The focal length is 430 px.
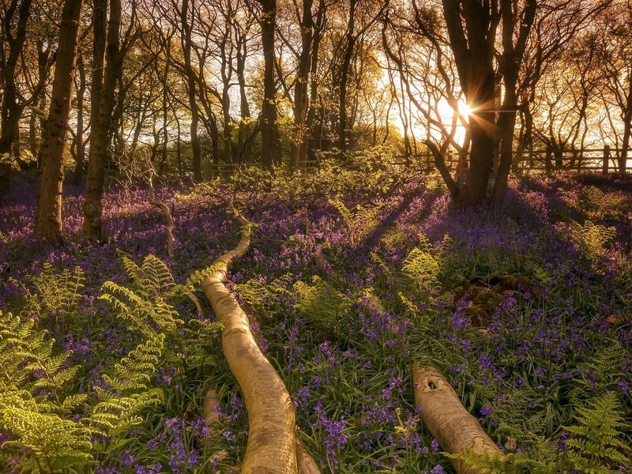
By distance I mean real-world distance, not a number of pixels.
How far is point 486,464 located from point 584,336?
2.71 meters

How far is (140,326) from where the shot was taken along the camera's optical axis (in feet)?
12.9

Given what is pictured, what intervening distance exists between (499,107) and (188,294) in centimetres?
963

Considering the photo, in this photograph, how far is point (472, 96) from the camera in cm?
972

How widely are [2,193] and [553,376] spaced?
17.7 meters

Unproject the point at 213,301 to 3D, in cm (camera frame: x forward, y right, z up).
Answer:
(485, -116, -73)

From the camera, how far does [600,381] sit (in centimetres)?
342

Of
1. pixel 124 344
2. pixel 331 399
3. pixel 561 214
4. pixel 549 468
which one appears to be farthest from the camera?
pixel 561 214

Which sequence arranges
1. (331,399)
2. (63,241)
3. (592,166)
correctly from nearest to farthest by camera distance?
1. (331,399)
2. (63,241)
3. (592,166)

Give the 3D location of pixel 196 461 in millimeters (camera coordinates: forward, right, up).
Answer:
(2437, -682, -1278)

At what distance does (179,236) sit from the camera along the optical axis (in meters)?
8.75

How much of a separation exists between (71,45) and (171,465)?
25.9 feet

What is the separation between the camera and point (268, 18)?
17.0 metres

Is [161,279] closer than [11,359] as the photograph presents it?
No

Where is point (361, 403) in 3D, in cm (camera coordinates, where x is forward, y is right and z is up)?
(344, 36, -132)

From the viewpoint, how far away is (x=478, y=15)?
927 centimetres

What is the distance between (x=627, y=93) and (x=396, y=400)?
3862 centimetres

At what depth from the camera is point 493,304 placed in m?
4.68

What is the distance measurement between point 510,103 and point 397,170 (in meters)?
5.75

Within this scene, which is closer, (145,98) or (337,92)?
(337,92)

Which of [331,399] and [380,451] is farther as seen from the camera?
[331,399]

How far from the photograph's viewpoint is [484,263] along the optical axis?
6.09 m

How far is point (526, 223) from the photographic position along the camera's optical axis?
8.92 metres
